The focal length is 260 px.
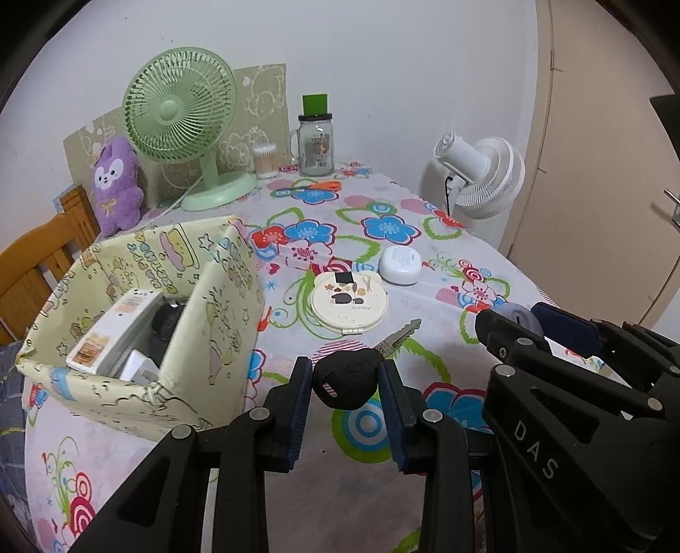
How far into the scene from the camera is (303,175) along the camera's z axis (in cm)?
52.7

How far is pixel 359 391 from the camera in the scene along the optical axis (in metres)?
0.118

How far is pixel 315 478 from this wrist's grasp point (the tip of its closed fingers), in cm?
8.4

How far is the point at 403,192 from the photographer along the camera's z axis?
45.5cm

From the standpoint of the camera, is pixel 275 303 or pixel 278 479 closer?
pixel 278 479

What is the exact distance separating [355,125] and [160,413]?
738 millimetres

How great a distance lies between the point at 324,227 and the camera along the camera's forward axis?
35.3 centimetres

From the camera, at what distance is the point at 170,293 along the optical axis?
0.717 feet

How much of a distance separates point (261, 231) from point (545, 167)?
46.41 inches

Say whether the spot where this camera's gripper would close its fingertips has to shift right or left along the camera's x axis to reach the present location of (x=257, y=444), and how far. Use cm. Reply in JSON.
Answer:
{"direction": "left", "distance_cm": 2.5}

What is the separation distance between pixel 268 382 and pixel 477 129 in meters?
1.020

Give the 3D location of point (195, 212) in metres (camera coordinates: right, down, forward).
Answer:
(-0.285, -0.165, 0.430)

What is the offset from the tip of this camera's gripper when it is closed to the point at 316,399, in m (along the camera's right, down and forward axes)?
(-0.018, 0.040, 0.051)

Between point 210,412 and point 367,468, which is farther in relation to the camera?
point 367,468

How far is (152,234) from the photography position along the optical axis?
181 mm

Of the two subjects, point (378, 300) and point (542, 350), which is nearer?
point (542, 350)

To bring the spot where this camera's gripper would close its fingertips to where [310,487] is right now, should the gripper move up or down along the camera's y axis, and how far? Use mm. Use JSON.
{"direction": "down", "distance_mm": 87}

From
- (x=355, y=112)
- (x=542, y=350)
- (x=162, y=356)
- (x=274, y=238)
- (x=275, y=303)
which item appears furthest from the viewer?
(x=355, y=112)

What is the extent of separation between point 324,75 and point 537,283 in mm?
1259

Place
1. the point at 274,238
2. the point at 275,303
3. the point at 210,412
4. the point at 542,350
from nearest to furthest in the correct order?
the point at 542,350
the point at 210,412
the point at 275,303
the point at 274,238

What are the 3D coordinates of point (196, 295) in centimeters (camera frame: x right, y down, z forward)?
(-7.6, -0.1, 12.2)

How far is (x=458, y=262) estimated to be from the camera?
0.297 meters

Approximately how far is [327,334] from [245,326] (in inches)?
2.88

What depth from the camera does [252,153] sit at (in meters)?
0.500

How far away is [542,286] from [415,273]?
3.870 feet

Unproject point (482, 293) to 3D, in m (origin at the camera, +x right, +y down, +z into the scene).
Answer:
(0.154, -0.004, 0.260)

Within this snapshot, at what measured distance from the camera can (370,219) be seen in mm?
373
